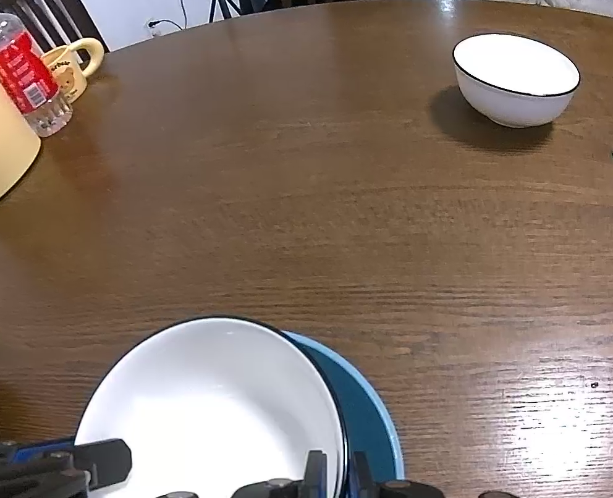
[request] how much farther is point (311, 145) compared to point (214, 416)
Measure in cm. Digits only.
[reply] 24.9
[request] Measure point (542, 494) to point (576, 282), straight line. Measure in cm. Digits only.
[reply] 15.2
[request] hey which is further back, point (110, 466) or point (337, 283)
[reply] point (337, 283)
